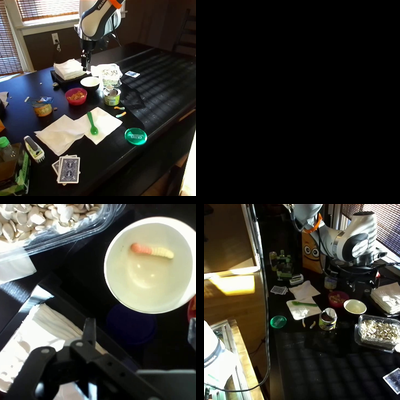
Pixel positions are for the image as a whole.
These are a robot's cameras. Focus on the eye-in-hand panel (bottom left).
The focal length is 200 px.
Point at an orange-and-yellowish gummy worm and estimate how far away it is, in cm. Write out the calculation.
Pixel: (152, 251)
Edge pixels: (130, 247), (173, 254)
Apparent span = sqrt((173 - 130)**2 + (254 - 247)**2) = 44 px
Actual span ~ 5.7 cm
Depth = focal length * actual span / apparent span = 200 * 5.7 / 44 = 25.9 cm
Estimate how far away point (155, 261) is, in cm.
26.8
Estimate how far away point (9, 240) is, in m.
0.249
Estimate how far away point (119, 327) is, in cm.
34.7
